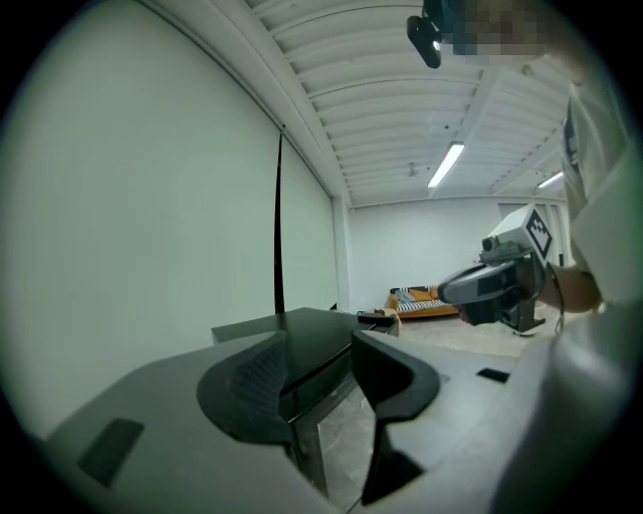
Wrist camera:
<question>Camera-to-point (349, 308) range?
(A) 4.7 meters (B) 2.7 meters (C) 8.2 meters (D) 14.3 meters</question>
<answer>(B) 2.7 meters</answer>
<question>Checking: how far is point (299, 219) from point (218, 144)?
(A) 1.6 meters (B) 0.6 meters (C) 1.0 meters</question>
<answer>(C) 1.0 meters</answer>
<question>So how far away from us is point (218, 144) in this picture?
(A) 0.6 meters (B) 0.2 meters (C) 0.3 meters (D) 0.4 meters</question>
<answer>(A) 0.6 meters</answer>
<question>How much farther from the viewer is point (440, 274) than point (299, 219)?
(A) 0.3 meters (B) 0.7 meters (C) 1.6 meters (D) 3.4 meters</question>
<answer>(C) 1.6 meters</answer>
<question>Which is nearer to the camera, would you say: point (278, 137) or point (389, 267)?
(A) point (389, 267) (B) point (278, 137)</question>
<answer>(B) point (278, 137)</answer>
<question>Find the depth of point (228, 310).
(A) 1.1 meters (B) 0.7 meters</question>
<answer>(B) 0.7 meters</answer>
